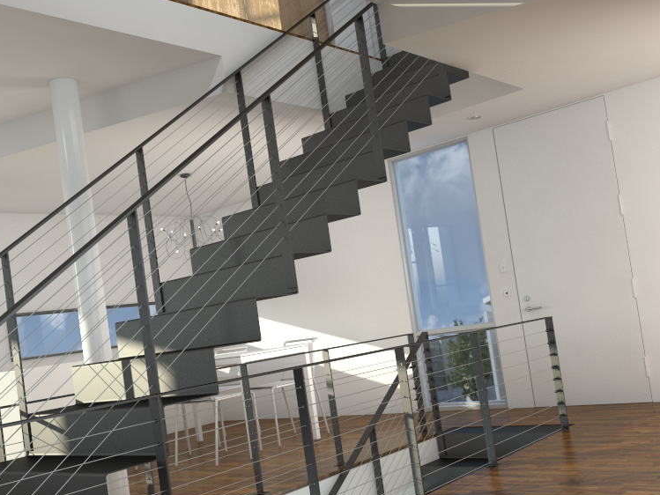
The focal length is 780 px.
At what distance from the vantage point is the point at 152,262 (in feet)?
12.3

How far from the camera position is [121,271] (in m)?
7.61

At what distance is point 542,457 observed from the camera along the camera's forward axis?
4053 mm

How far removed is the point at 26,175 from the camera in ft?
18.4

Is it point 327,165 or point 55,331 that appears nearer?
point 327,165

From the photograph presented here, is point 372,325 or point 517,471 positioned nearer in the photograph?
point 517,471

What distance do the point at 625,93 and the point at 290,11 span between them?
239cm

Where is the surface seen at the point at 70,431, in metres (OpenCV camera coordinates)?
(-0.97, 0.69, 2.92)

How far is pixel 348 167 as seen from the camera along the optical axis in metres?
3.93

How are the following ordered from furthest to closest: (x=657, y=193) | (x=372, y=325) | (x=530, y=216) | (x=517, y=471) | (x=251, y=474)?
(x=372, y=325) > (x=530, y=216) > (x=657, y=193) > (x=251, y=474) > (x=517, y=471)

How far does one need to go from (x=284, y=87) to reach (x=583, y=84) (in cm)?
205

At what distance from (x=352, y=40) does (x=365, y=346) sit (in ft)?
9.05

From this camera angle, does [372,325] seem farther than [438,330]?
Yes

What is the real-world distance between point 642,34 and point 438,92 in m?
1.17

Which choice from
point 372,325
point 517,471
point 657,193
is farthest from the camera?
point 372,325

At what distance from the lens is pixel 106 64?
4.27 metres

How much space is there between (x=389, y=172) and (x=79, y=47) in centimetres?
333

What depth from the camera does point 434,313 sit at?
6.58 meters

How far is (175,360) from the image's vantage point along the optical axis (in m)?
2.91

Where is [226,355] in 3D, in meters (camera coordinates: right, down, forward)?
(-0.79, 0.82, 5.93)

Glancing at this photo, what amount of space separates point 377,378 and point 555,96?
287 centimetres

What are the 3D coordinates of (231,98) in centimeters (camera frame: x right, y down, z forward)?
(-56, -84, 448)

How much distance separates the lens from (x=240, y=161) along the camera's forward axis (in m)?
6.11
